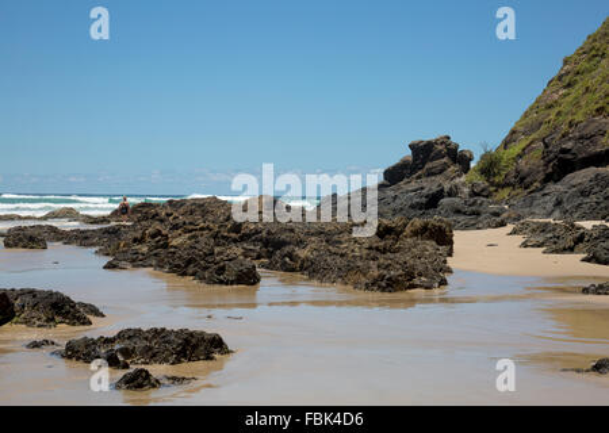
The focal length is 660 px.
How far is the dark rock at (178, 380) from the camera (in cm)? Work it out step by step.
Endpoints: (161, 379), (196, 379)
Real size ≈ 26.4 cm
Apparent size = 196 - 161 = 35 px
Distance from the camera = focal length × real size / apparent size = 660 × 26.4 / 35 = 497.8 cm
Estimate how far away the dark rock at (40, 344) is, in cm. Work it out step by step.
Endpoints: (25, 345), (57, 342)
Real size ≈ 30.8 cm
Apparent size = √((57 - 25)² + (345 - 342)²) = 32 px
Distance from the camera = focal length × real size / apparent size = 660 × 30.8 / 32 = 635.2 cm
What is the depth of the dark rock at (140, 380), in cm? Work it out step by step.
Endpoints: (113, 384), (161, 382)
Real size ≈ 34.6 cm
Apparent size = √((161 - 113)² + (384 - 382)²) = 48 px
Distance from the camera = focal length × real size / apparent size = 660 × 34.6 / 48 = 475.8 cm
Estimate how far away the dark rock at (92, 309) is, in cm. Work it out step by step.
Endpoints: (76, 303), (105, 316)
Real size ≈ 40.0 cm
Apparent size = √((105 - 76)² + (316 - 303)²) = 32 px
Distance from the camera = focal length × real size / apparent size = 660 × 40.0 / 32 = 825.0 cm
